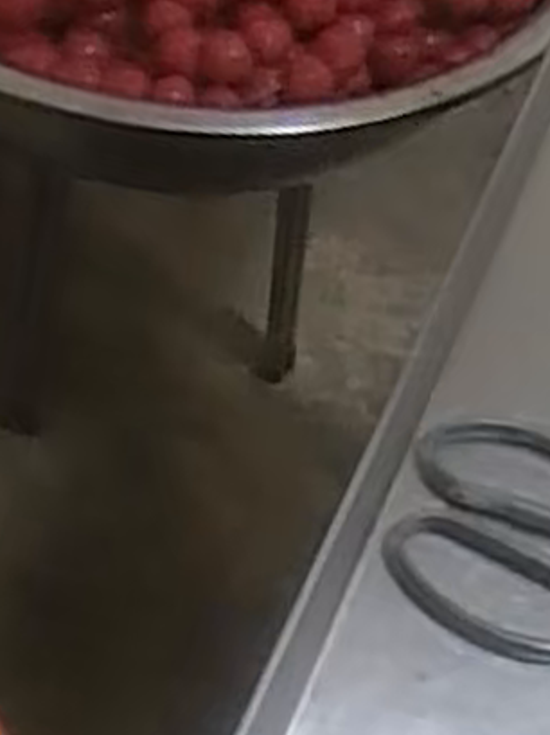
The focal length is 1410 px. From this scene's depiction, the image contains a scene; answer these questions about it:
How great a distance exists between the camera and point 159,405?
1.47 metres

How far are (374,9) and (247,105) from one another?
118mm

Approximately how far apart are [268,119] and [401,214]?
25.19 inches

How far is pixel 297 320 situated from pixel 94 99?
645 millimetres

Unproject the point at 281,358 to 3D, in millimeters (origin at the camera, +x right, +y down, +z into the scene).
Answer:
(6, -10, 1418)

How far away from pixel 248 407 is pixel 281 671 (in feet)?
2.95

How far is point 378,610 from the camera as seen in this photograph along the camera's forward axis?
553mm

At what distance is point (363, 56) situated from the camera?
90.9 cm

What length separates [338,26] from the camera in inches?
35.38

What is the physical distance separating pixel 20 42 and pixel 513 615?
1.561 feet

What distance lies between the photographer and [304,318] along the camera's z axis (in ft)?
4.74

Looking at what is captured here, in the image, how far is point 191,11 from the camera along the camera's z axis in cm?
86.7

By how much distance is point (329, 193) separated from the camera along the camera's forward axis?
4.801 ft

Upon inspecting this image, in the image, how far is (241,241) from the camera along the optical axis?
4.605 feet

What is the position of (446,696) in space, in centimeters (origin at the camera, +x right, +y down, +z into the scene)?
(6.4, 12.3, 54.6)

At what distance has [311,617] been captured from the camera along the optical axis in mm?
553

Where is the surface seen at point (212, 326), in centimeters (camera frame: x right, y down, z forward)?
(-6.4, -4.3, 144.5)
